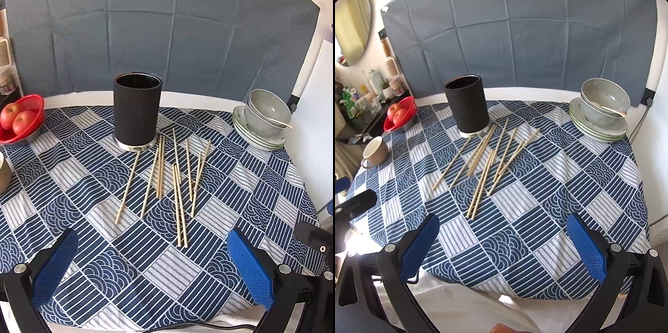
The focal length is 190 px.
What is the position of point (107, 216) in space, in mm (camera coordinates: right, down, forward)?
(-110, 93, 325)

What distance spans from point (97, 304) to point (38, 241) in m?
0.160

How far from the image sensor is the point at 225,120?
0.607 meters

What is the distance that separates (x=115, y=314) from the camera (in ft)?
0.700

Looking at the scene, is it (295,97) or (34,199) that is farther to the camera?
(295,97)

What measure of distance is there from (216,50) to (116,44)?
34.5cm

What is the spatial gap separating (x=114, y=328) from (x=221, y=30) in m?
0.823

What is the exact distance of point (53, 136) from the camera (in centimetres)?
44.9

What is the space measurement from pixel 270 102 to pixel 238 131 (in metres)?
0.171

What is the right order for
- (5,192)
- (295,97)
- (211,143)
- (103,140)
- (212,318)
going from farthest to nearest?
(295,97)
(211,143)
(103,140)
(5,192)
(212,318)

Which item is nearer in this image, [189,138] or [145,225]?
[145,225]

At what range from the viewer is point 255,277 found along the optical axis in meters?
0.072

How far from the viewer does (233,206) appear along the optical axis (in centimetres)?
38.7

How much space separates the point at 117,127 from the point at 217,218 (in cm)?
30.4

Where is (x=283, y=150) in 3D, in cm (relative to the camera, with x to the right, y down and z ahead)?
(42.1, -6.1, 56.7)

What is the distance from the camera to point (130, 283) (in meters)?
0.254

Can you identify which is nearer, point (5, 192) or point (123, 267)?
point (123, 267)

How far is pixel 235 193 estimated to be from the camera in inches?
16.24

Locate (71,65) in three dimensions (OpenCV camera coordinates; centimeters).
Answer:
(-32.8, -36.7, 52.5)

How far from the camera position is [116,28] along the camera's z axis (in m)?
0.458

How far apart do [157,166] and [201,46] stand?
1.495 feet

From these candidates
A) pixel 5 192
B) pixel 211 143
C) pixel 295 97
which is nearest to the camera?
pixel 5 192

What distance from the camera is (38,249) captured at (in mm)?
252
